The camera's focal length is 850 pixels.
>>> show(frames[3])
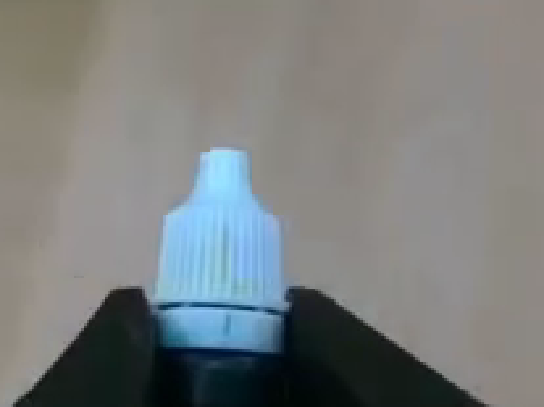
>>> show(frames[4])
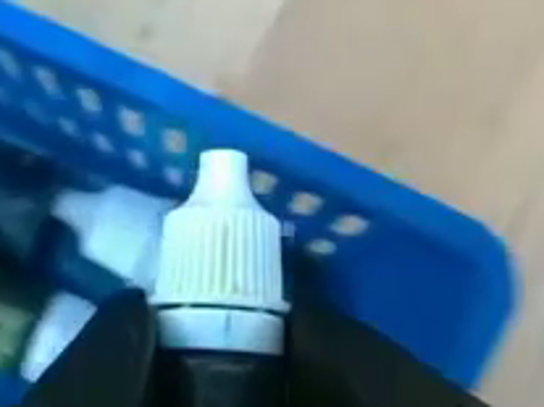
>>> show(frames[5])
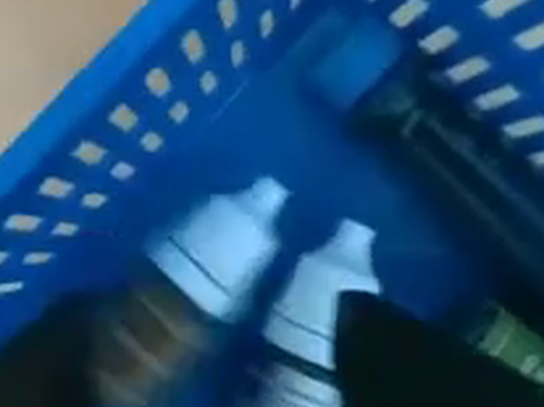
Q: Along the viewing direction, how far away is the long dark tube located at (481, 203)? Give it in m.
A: around 0.156 metres
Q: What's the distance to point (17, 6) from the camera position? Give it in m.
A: around 0.155 metres
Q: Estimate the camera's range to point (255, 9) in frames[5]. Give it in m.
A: around 0.131 metres
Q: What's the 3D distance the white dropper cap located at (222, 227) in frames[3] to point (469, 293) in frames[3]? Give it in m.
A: around 0.102 metres
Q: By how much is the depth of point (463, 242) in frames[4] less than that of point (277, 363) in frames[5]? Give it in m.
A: 0.047 metres
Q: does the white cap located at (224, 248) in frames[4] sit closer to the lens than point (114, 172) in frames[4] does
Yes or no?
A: yes
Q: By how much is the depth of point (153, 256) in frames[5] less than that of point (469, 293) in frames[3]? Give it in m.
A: 0.032 metres
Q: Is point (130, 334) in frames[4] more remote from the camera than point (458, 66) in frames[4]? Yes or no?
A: no
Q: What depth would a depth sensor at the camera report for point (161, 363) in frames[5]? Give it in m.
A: around 0.155 metres
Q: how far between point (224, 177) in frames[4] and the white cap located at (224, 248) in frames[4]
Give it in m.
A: around 0.010 metres
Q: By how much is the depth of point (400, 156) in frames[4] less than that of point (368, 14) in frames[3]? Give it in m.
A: 0.041 metres
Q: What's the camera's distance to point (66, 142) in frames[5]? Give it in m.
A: around 0.105 metres
